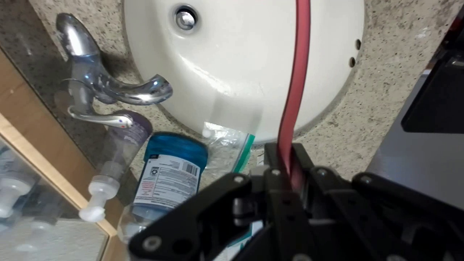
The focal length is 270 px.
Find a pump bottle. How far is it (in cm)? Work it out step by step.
Location: (121, 145)
Opposite edges: (100, 219), (135, 112)
Span in the image = sqrt((135 - 100)^2 + (219 - 112)^2) = 113 px
Physical span: about 19.6 cm
Depth = focal length * physical span / span in the image = 270 * 19.6 / 113 = 46.8 cm
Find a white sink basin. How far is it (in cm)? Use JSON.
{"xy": [235, 47], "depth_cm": 51.2}
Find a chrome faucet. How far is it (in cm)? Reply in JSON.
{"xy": [92, 78], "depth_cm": 37.4}
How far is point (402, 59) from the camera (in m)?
0.377
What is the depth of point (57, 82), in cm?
40.6
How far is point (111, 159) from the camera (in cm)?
45.4
